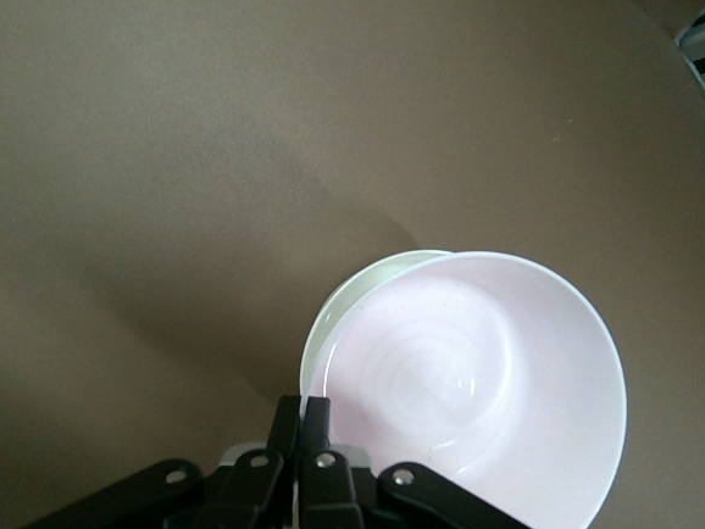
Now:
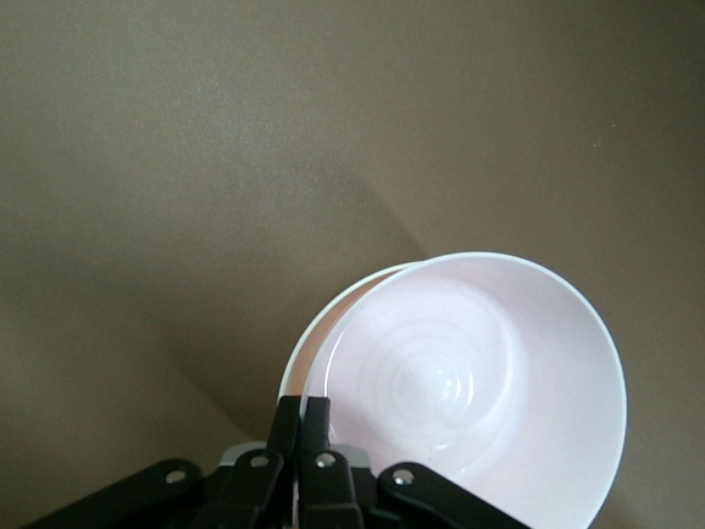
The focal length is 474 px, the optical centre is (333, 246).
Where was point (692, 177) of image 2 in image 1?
[638, 161]
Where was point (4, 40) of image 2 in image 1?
[38, 87]
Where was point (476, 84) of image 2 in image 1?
[445, 94]
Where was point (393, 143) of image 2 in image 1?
[376, 150]
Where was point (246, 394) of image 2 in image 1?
[265, 372]
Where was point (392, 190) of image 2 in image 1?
[377, 191]
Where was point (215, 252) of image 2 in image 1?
[230, 255]
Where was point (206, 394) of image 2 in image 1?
[231, 374]
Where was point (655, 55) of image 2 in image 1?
[602, 56]
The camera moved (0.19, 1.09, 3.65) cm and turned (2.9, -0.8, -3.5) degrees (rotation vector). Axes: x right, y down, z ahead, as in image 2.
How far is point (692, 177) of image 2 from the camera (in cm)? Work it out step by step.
Same point in image 1: (638, 161)
Lens distortion: small
With the camera's turn undone = (638, 161) rotated by (-2.9, 0.8, 3.5) degrees = (649, 204)
Shift in x = 649 - 692 = -43 px
Pixels from centre = 649 - 333 = 316 px
Depth = (focal length * move right - pixels from centre * move ahead) / shift = (474 * 0.19 - 316 * 3.65) / (-43) = (90.06 - 1153.4) / (-43) = -1063.34 / (-43) = 24.7 cm
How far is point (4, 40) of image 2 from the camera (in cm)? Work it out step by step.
Same point in image 1: (38, 87)
Lens distortion: small
With the camera's turn undone = (38, 87) rotated by (-2.9, 0.8, 3.5) degrees = (61, 97)
Shift in x = 61 - 4 = 57 px
Pixels from centre = 61 - 333 = -272 px
Depth = (focal length * move right - pixels from centre * move ahead) / shift = (474 * 0.19 - (-272) * 3.65) / 57 = (90.06 - (-992.8)) / 57 = 1082.86 / 57 = 19.0 cm
